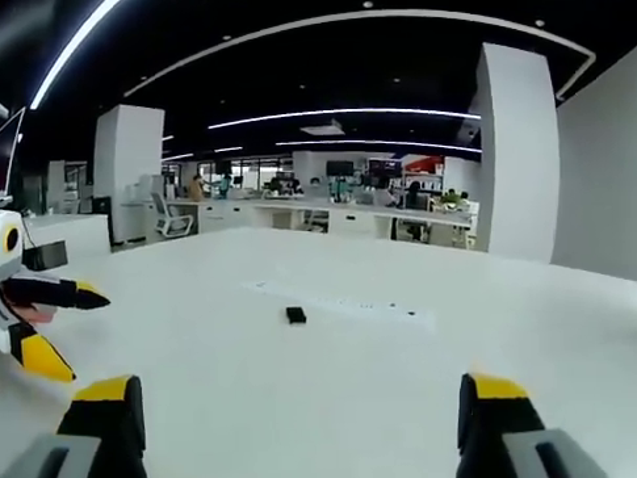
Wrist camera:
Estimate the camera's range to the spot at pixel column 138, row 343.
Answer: 0.232 meters
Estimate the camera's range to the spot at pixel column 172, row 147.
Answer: 4.915 meters
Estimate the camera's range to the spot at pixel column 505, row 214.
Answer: 1.941 meters
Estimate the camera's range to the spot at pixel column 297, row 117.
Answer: 4.674 meters
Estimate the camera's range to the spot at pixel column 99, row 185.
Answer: 3.783 meters
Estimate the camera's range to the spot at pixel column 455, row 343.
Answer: 0.271 meters
